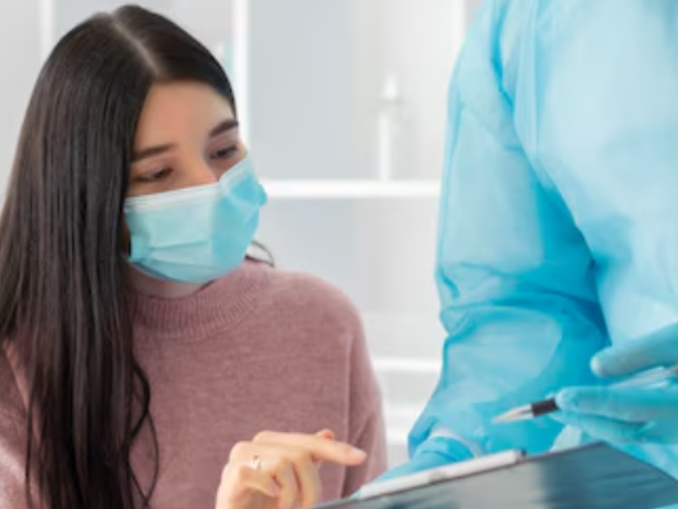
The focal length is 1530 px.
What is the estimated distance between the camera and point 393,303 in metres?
2.85

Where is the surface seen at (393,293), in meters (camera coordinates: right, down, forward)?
(0.10, 0.07, 2.85)

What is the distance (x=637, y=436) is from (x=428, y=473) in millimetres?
137

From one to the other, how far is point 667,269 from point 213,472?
61cm

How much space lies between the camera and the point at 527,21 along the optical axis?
1.27 meters

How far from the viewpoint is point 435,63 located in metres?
2.77

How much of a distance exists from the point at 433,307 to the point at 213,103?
126 centimetres

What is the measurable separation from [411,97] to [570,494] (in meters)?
1.80

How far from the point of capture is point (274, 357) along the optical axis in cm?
166

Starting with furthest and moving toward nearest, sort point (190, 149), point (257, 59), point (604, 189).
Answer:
point (257, 59) > point (190, 149) > point (604, 189)

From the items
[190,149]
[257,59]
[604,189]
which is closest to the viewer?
[604,189]

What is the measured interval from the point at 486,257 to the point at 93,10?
1602mm

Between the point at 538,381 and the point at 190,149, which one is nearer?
the point at 538,381

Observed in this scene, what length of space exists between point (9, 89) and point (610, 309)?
5.61ft

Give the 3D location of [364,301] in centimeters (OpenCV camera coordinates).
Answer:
(5, 9, 287)

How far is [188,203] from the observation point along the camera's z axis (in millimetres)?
1559

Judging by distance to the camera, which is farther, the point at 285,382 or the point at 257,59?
the point at 257,59

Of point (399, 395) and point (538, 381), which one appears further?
point (399, 395)

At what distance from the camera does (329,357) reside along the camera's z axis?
168 centimetres

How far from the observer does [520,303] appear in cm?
131

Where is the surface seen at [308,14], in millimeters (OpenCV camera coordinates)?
(-53, -420, 2677)

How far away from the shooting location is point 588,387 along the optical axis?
36.9 inches

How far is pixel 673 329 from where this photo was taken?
95 cm
